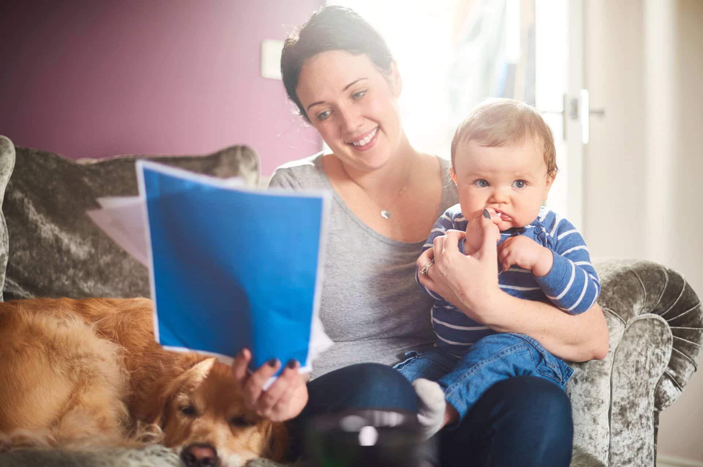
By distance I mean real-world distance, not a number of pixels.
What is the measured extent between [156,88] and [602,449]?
219 cm

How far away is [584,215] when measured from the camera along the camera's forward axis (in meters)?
2.19

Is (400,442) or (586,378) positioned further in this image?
(586,378)

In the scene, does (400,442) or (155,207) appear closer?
(400,442)

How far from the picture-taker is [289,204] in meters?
0.53

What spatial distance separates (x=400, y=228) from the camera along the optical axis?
115 centimetres

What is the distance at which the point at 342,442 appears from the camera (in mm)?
492

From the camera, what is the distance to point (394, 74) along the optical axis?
3.89 feet

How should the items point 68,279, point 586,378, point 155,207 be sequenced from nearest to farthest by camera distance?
1. point 155,207
2. point 586,378
3. point 68,279

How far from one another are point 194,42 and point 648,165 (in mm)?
1981

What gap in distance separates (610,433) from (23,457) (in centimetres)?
102

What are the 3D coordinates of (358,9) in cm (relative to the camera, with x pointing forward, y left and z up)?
(270, -4, 117)

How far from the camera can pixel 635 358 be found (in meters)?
1.04

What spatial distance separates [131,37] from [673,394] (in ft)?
7.83

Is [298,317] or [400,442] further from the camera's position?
[298,317]

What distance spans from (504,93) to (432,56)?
1.52 feet

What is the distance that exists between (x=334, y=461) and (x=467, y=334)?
1.56ft

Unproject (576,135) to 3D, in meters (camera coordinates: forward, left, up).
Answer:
(2.13, -0.92, 0.40)

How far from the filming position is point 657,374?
3.53ft

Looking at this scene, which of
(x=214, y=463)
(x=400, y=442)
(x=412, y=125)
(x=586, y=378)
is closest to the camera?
(x=400, y=442)

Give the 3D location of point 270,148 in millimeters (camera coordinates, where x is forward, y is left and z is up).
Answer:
(2463, 385, 401)

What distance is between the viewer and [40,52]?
7.35 feet

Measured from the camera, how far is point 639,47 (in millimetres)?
2010
